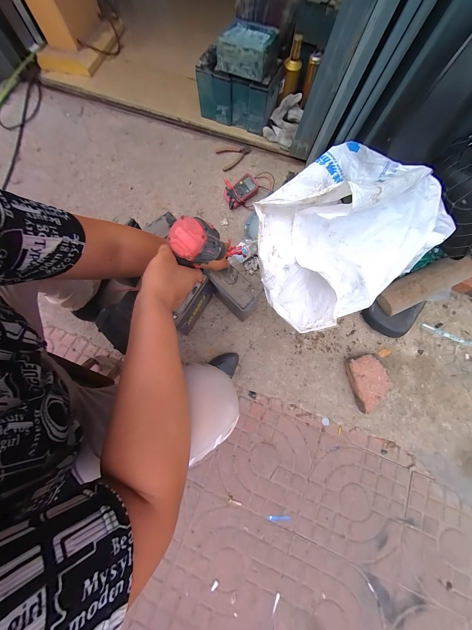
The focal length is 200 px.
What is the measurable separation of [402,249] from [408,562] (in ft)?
2.879

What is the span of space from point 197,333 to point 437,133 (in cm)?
81.7

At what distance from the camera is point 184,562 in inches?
23.33

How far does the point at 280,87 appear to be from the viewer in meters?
0.850

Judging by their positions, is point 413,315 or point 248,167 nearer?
point 413,315

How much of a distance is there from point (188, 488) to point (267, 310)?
2.061 ft

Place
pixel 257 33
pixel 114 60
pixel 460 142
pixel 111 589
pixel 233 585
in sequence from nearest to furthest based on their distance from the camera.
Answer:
pixel 111 589 < pixel 460 142 < pixel 233 585 < pixel 257 33 < pixel 114 60

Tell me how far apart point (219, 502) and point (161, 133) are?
56.79 inches

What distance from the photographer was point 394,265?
18.57 inches

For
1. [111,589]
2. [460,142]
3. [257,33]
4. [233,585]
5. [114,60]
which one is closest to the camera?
[111,589]

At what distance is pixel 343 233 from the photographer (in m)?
0.485

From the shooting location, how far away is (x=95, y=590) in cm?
12.4

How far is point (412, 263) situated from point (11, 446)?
83.1 cm

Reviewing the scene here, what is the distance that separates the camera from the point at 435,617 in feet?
1.837

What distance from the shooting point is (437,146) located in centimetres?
51.5

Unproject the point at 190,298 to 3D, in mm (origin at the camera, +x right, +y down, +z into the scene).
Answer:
(-129, -47, 584)

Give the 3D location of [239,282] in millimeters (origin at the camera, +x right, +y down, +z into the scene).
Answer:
(10, -96, 597)

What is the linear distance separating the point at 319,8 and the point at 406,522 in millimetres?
1666

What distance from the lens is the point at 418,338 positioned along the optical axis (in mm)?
718

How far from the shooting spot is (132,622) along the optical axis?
0.561m

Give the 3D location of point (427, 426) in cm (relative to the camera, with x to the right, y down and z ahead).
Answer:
(60.6, 35.1, 64.8)

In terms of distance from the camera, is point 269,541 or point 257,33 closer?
point 269,541
